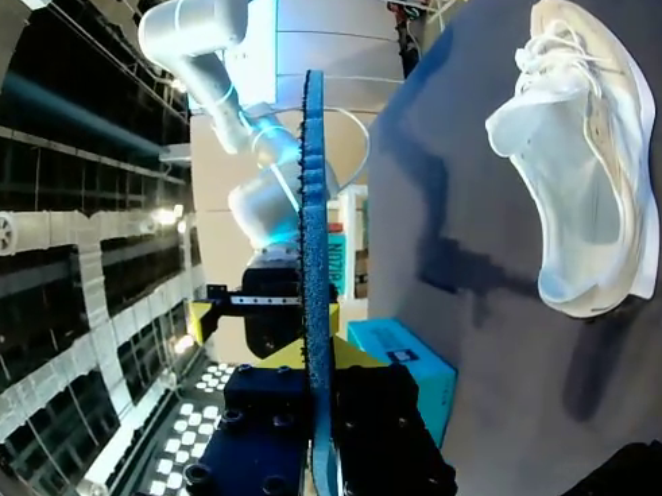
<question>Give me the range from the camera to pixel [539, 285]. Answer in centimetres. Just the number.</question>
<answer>15.8</answer>
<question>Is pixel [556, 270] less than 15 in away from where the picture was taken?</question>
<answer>Yes</answer>
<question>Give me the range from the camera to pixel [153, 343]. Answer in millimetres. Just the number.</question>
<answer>5468</answer>
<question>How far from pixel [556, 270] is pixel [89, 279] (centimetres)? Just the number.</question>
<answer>571.8</answer>
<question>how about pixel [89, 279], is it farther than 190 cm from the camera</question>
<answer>Yes</answer>
